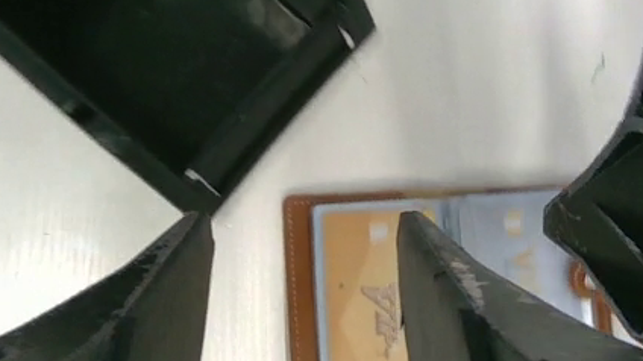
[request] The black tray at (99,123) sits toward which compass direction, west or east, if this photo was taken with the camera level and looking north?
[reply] west
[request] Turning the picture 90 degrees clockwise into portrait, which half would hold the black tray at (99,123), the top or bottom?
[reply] top
